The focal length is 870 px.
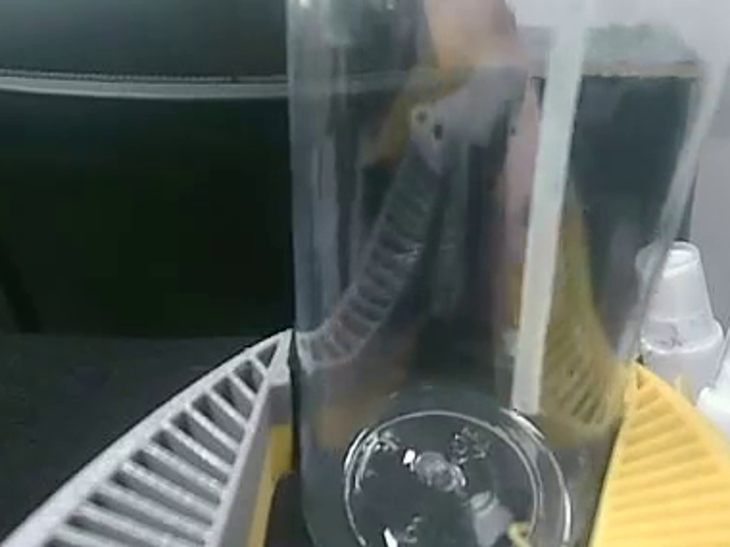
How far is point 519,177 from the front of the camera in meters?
0.09

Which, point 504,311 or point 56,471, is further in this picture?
point 56,471

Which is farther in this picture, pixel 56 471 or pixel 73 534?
pixel 56 471

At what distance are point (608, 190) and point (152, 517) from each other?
0.183ft

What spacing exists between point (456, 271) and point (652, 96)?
0.03 metres

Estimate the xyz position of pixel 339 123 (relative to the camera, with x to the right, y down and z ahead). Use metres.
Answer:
(-0.003, -0.016, 0.090)

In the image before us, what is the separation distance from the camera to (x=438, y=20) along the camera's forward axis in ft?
0.26

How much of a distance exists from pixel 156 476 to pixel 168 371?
1.339 feet

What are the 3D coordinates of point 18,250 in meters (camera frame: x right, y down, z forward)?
(-0.235, -0.016, 0.606)

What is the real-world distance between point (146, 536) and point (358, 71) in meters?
0.05

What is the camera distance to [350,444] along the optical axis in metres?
0.11

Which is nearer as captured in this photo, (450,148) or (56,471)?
(450,148)

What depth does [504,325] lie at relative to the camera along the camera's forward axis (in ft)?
0.31

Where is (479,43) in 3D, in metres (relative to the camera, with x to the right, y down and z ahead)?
(0.011, -0.021, 0.079)

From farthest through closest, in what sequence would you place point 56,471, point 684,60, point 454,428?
point 56,471, point 454,428, point 684,60

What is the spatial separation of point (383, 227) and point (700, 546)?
4.4cm

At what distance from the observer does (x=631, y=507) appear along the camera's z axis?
94 mm

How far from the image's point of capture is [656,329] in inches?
9.21

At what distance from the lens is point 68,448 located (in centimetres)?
43.0

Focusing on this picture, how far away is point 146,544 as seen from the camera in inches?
3.46

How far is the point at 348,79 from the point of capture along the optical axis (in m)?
0.09

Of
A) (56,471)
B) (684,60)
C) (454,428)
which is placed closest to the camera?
(684,60)

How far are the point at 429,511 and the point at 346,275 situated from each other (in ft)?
0.10
